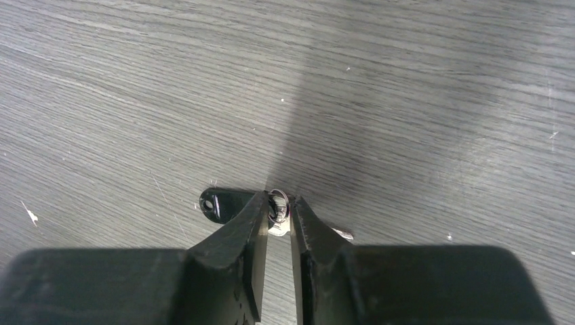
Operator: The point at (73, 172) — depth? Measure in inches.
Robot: 8.0
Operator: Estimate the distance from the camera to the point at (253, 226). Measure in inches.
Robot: 4.0
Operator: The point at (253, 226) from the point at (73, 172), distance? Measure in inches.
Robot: 6.7
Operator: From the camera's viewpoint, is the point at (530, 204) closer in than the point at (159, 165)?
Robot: Yes
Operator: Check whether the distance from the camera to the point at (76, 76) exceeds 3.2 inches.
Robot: Yes
